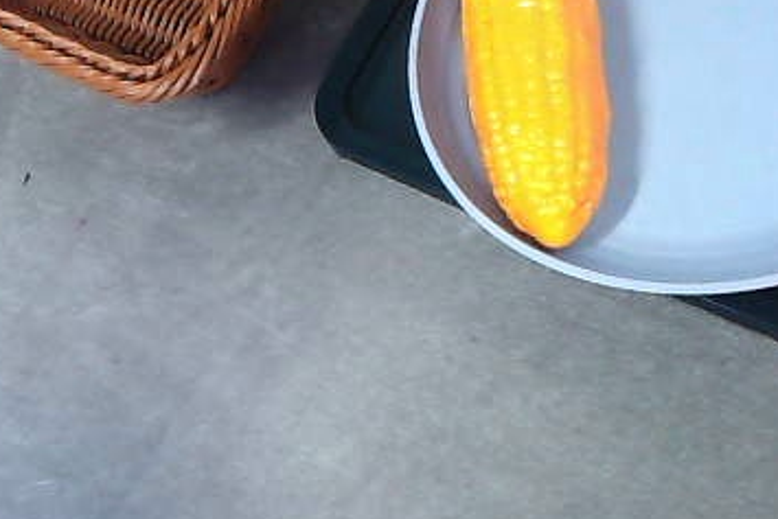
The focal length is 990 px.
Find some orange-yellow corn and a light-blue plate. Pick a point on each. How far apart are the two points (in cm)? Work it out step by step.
Orange-yellow corn: pixel (533, 49), depth ≈ 32.8 cm
Light-blue plate: pixel (774, 71), depth ≈ 33.6 cm
Gap across the image ≈ 8.3 cm
Depth gap = 33.6 - 32.8 = 0.8 cm
Total distance = √(gap across the image² + depth gap²) = √(8.3² + 0.8²) = 8.3 cm
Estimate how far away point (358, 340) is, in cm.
37.2
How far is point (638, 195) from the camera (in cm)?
34.3
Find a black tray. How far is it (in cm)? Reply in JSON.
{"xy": [391, 128], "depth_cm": 39.1}
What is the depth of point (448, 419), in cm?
34.9
